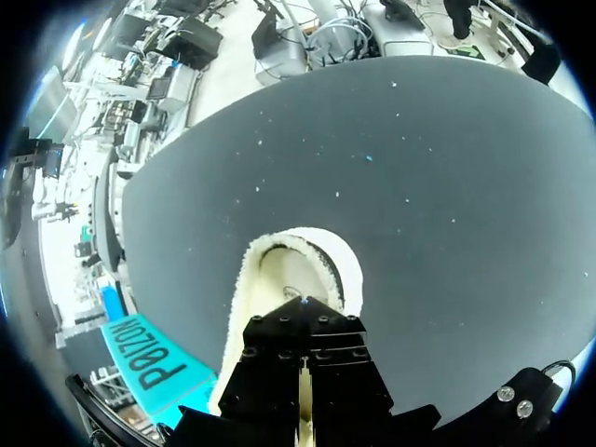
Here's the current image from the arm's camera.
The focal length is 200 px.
The camera sees the point at <292, 229> at a depth of 15.1 cm.
The depth of the point at <394, 244> is 12.4 cm.
Looking through the camera, the point at <288, 258> is about 11.1 cm away.
The range from the camera to the point at <406, 235> is 12.0 cm.
The depth at the point at <451, 214> is 10.5 cm.
The image puts the point at <402, 226> at a depth of 12.1 cm.
